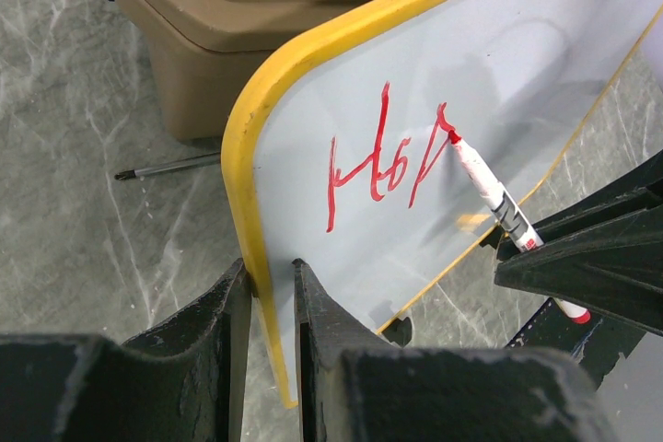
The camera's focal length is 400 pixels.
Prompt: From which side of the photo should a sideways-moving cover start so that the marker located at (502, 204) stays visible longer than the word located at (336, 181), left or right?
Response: Left

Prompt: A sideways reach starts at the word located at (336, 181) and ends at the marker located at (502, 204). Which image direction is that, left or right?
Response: Right

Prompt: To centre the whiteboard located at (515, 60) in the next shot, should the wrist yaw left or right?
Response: Right

